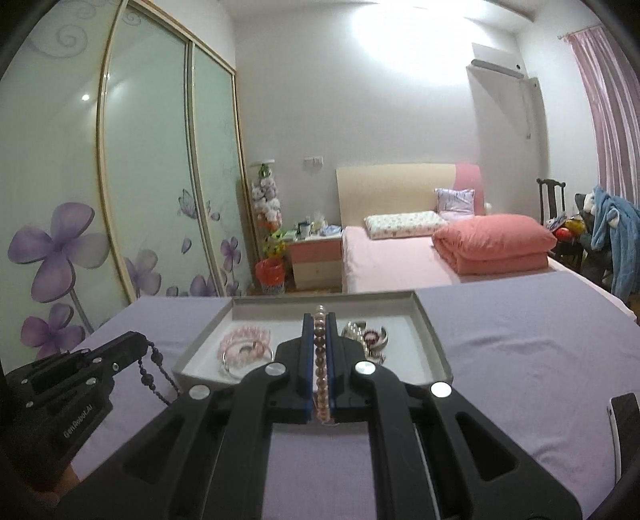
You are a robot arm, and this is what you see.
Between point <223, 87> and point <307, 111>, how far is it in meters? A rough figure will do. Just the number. 0.8
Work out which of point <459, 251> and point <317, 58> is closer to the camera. point <459, 251>
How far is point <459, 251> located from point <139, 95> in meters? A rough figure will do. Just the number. 1.9
